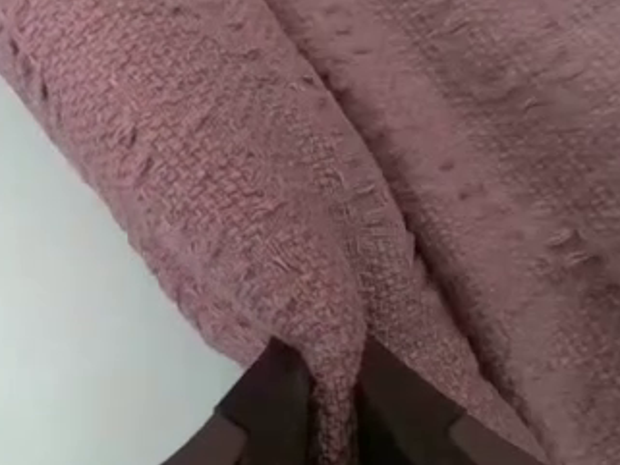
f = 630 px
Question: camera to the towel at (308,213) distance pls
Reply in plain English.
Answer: Roughly 114 mm.

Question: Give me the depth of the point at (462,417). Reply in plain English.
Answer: That's 74 mm.

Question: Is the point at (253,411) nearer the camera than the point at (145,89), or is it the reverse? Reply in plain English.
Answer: It's the point at (253,411).

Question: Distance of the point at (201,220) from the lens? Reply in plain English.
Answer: Close to 110 mm.

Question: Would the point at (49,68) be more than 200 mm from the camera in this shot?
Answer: No

